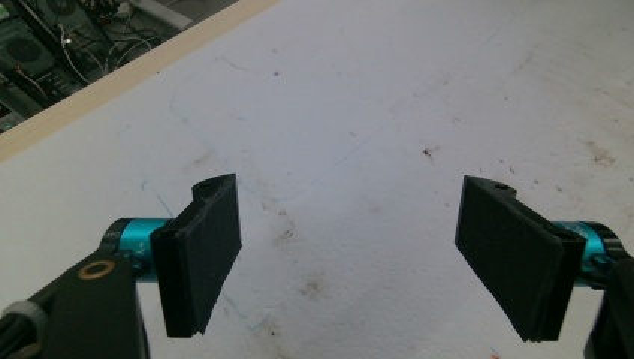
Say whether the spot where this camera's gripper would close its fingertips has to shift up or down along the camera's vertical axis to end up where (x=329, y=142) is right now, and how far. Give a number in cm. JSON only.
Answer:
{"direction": "up", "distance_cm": 3.6}

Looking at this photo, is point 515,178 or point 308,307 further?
point 515,178

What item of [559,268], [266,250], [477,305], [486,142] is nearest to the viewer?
[559,268]

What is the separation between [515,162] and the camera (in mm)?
229

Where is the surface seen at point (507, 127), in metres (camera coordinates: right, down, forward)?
(0.144, -0.039, 0.245)

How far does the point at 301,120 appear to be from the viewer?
27.0cm

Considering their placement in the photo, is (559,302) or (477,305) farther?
(477,305)

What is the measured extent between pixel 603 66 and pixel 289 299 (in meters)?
0.311

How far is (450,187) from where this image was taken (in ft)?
0.736

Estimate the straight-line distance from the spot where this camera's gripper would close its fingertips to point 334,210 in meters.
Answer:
0.113

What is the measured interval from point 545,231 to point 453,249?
0.464 feet

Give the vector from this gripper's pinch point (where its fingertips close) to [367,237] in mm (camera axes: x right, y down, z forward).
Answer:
(23, 30, 99)

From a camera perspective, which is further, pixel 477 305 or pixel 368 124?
pixel 368 124

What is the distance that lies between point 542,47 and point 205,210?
1.080 feet

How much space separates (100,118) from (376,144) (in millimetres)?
252

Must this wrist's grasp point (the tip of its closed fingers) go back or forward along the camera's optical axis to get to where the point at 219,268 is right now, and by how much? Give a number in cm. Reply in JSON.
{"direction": "back", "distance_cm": 2.9}

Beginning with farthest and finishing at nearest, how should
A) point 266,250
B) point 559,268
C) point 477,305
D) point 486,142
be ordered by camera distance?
point 486,142, point 266,250, point 477,305, point 559,268

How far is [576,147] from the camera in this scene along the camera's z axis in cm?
23.0

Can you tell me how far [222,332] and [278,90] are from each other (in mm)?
199

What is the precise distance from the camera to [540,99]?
0.255 m

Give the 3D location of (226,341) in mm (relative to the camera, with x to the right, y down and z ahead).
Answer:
(-53, 95, 190)

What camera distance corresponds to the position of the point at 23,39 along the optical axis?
101.2 centimetres

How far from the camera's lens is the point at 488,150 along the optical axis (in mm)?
236

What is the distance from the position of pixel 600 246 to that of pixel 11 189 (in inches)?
14.66

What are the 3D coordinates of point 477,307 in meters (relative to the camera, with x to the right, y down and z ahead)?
(0.092, 0.073, 0.185)

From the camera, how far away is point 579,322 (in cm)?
17.6

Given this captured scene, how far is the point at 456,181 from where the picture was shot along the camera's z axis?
227 millimetres
